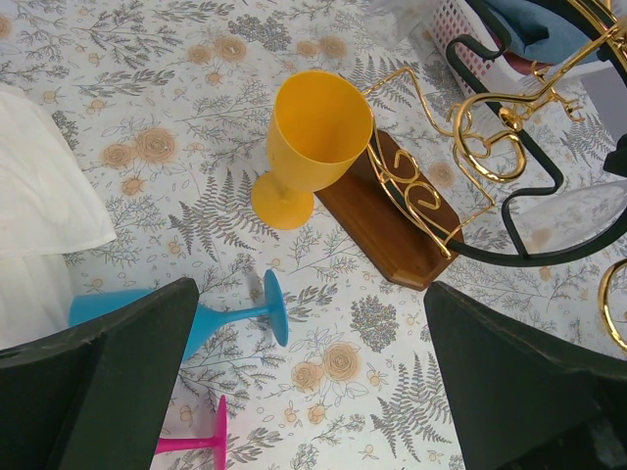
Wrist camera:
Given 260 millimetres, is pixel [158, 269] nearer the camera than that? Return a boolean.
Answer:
False
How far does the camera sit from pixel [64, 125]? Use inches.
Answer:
Roughly 15.8 inches
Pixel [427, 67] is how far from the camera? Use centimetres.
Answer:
Roughly 58.0 centimetres
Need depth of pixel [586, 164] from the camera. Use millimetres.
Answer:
Roughly 614 millimetres
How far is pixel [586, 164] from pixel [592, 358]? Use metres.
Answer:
Roughly 0.679 metres
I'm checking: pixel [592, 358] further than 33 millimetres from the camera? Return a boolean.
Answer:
True
